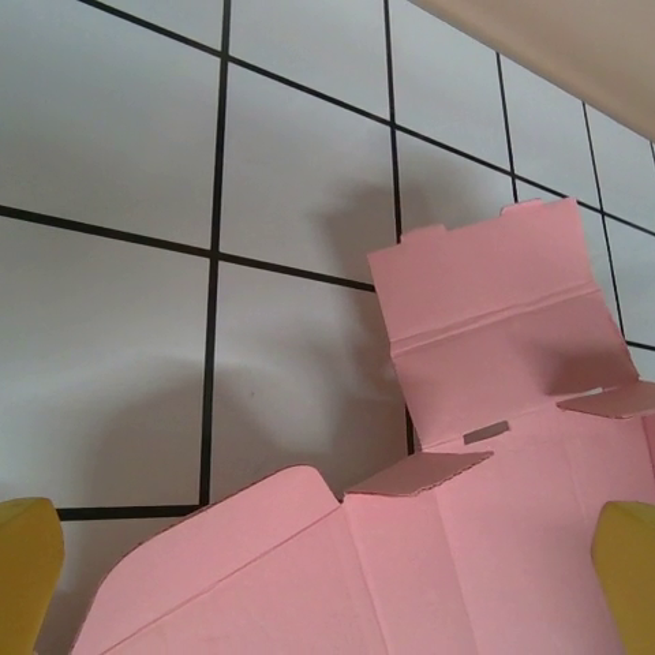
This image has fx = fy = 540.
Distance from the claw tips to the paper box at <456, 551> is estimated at 0.151m.
